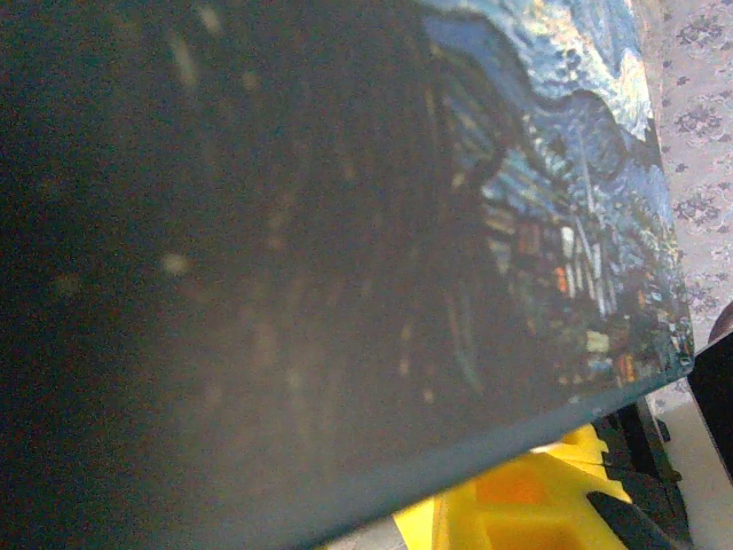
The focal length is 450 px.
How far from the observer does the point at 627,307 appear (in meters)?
0.084

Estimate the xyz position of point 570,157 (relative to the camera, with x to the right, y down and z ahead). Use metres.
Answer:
(0.031, -0.018, 0.070)

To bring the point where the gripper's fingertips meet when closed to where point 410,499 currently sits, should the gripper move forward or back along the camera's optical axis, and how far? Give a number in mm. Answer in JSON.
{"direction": "back", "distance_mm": 48}

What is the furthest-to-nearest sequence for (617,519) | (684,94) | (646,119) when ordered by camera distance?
(684,94)
(646,119)
(617,519)

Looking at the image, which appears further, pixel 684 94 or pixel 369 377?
pixel 684 94

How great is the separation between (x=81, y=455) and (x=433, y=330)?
3.1 centimetres

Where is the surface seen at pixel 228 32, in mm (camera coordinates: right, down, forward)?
(-11, -18, 33)

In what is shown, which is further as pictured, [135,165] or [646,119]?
[646,119]

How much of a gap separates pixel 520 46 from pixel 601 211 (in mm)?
33

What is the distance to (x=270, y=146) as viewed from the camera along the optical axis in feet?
0.112

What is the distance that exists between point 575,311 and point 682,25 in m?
0.733

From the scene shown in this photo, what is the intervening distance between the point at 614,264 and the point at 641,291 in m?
0.015

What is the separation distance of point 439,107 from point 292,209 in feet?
0.072

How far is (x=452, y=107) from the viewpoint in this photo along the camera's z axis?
0.049m

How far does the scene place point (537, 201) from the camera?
0.202ft

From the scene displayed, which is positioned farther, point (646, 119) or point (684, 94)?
point (684, 94)

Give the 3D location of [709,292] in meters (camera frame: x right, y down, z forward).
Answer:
(0.436, 0.022, 0.575)

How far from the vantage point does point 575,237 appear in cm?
7.0

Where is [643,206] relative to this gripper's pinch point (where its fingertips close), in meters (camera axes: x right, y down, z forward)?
(0.056, -0.050, 0.001)

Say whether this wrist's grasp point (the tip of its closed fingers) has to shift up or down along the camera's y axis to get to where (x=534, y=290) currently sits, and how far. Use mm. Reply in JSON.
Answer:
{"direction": "up", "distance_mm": 33}

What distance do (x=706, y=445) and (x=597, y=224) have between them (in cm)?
10.8

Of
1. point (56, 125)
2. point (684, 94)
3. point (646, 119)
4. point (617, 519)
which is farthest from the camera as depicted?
point (684, 94)

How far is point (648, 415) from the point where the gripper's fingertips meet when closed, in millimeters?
107

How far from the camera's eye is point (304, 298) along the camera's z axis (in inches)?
1.42

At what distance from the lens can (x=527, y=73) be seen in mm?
61

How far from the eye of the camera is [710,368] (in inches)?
5.03

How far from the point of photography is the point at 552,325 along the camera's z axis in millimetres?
63
